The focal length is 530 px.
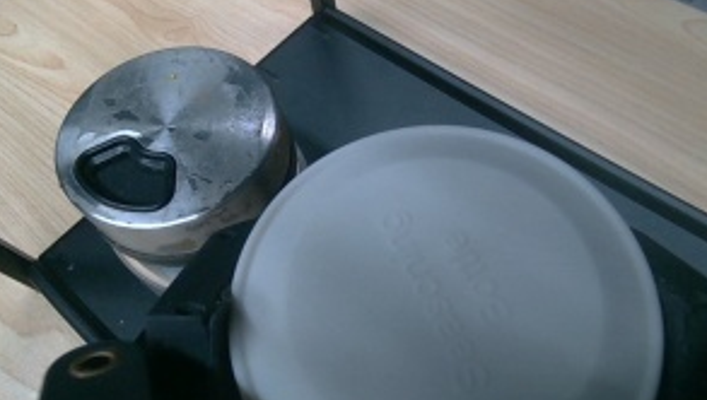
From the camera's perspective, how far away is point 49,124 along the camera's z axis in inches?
11.25

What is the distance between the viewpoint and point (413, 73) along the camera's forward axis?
0.26 m

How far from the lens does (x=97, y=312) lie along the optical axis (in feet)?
0.70

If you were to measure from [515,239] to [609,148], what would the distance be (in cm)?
19.5

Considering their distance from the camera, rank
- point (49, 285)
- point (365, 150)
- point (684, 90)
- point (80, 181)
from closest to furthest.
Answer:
point (365, 150)
point (80, 181)
point (49, 285)
point (684, 90)

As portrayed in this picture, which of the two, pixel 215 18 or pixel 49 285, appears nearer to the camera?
pixel 49 285

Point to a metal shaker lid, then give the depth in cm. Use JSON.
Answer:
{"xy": [170, 150], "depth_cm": 12.0}

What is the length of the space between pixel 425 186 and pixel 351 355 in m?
0.03

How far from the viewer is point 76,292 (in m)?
0.22

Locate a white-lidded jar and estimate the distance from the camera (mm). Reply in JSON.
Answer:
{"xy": [447, 300], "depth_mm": 73}

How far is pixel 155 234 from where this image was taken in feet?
0.38

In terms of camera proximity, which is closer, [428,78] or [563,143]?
[563,143]

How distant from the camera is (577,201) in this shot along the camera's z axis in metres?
0.08

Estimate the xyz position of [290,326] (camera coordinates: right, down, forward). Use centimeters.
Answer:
(-0.9, 1.8, 7.4)

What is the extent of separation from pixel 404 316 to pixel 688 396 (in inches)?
1.54

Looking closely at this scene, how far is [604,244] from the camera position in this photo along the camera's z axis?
0.08 m

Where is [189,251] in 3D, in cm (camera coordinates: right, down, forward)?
(-3.7, 1.2, 12.0)

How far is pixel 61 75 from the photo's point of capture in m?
0.30
